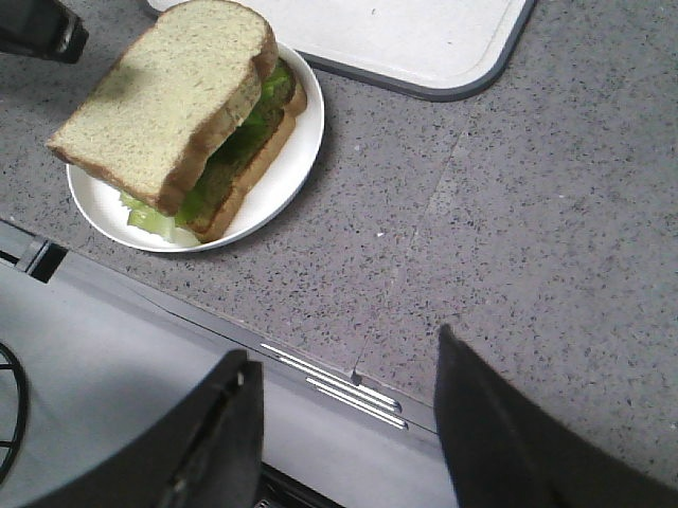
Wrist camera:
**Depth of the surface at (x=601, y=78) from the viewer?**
35.4 cm

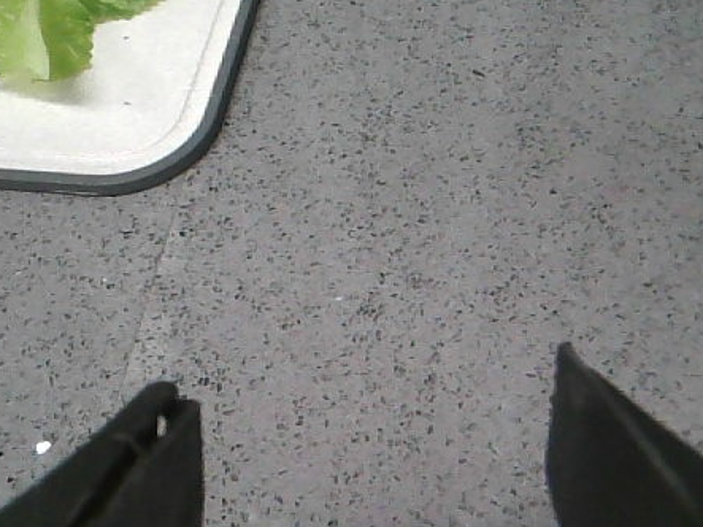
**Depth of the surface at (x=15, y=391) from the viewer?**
28.4 cm

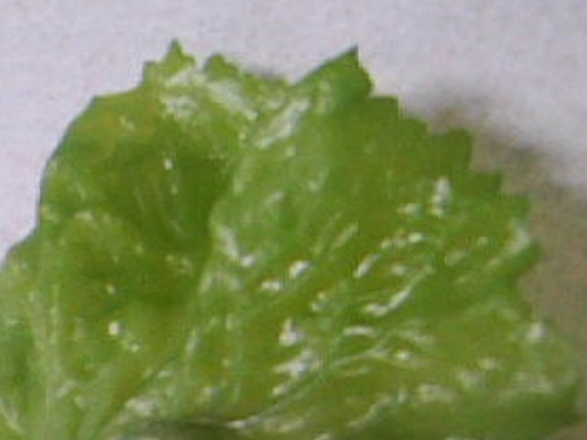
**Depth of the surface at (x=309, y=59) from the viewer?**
17.2 cm

